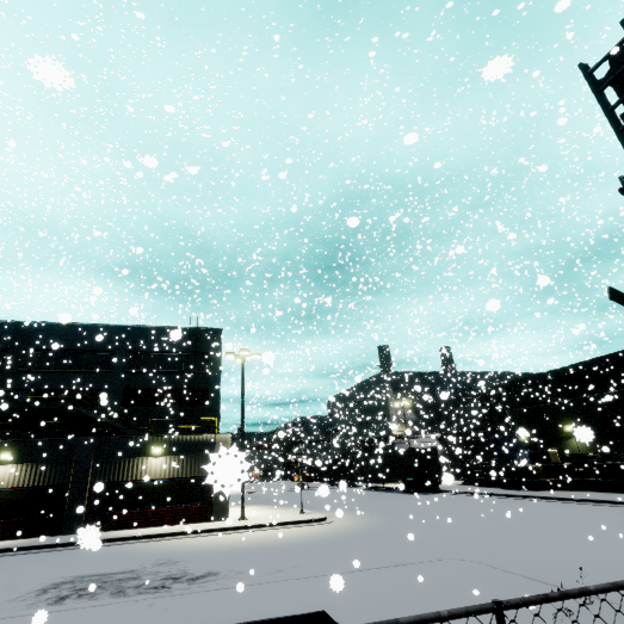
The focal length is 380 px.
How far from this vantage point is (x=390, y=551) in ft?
46.6

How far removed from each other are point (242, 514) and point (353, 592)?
15876 mm

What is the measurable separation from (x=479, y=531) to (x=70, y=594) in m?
15.4

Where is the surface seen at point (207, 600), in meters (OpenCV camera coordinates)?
(-2.41, 6.51, 8.85)

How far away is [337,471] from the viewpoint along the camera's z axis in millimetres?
55101

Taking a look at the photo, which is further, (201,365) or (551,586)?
(201,365)

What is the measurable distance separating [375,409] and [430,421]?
7.95m

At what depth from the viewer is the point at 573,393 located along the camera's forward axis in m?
41.0

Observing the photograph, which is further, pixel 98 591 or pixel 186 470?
pixel 186 470

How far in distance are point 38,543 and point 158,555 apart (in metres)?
7.21

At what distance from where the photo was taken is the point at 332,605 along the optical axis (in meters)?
8.23

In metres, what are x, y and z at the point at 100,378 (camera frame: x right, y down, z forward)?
(-17.67, 5.55, 31.13)

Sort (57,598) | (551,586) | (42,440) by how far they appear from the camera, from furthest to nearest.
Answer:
1. (42,440)
2. (57,598)
3. (551,586)

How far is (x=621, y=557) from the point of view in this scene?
39.5 ft

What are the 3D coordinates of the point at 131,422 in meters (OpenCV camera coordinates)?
(-13.53, 8.25, 28.20)

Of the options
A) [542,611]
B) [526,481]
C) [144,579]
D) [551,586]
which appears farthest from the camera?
[526,481]

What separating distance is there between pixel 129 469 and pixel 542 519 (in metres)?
22.2

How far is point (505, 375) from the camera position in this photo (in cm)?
6435

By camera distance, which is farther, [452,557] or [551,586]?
[452,557]

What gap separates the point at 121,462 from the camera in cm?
2271

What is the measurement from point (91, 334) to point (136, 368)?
4.88 m

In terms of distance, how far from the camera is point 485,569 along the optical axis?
1039 cm

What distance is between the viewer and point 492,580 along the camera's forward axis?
31.1 feet
